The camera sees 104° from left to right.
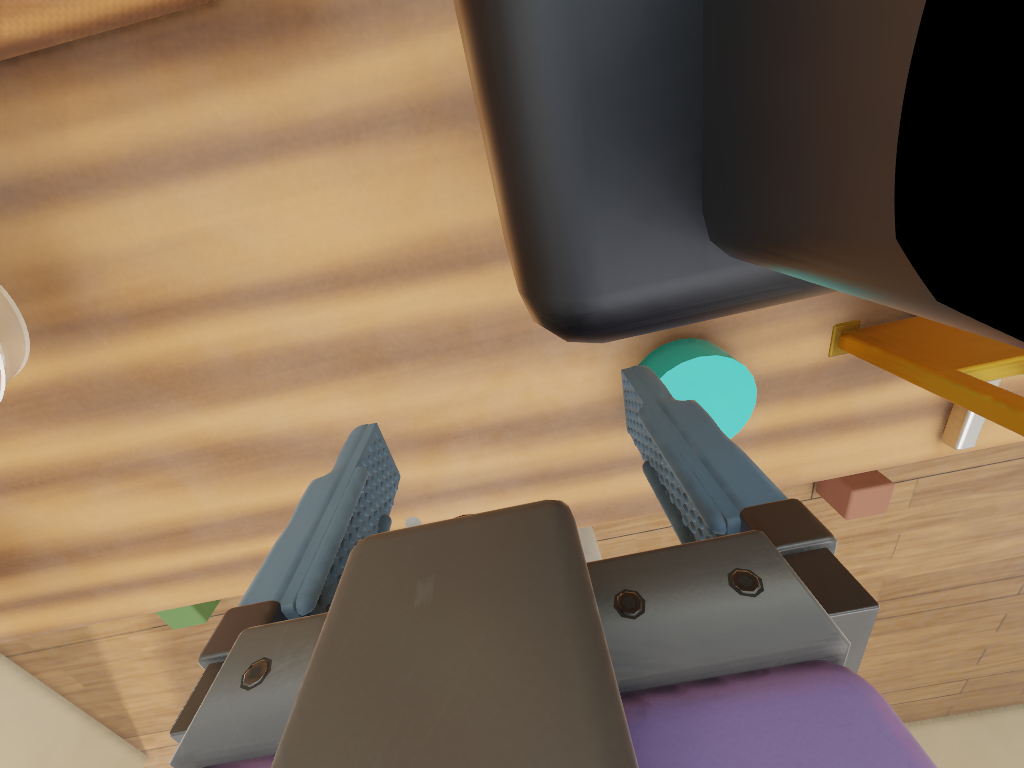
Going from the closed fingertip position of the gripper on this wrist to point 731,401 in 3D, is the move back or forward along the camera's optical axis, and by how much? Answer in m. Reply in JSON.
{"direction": "forward", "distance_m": 0.083}

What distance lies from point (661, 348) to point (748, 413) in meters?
0.07

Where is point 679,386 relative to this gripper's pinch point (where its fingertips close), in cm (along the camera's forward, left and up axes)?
(7.6, -10.1, 1.5)

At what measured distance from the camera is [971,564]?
1624mm

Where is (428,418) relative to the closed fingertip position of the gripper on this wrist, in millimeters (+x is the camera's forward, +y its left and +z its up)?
(110, 53, -7)

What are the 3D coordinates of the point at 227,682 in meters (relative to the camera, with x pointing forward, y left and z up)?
(0.064, 0.046, -0.048)

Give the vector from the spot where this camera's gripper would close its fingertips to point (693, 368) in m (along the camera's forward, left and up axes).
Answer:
(0.072, -0.107, 0.025)

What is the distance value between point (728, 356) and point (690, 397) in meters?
0.03

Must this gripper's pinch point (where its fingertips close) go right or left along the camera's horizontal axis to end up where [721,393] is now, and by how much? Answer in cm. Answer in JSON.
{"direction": "right", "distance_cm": 12.8}

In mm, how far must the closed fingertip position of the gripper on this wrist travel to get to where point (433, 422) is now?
123

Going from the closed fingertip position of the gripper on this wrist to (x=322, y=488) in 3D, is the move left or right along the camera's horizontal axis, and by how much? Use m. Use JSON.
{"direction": "left", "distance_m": 0.055}

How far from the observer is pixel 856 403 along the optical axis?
280 mm

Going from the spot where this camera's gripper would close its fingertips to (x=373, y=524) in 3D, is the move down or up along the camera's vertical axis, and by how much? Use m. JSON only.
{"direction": "down", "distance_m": 0.030}

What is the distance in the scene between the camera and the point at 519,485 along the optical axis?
0.30 m

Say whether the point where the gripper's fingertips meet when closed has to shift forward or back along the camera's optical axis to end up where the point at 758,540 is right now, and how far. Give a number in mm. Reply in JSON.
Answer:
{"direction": "back", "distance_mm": 92}

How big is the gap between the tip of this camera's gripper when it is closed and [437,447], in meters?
0.13

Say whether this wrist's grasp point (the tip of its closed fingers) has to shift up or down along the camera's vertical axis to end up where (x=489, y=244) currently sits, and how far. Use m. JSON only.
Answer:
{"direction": "up", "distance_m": 0.093}

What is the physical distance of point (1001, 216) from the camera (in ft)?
0.08

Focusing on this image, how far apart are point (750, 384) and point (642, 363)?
6.2 cm

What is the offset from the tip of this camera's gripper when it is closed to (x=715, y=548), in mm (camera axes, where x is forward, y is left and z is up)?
(-91, -37, -11)
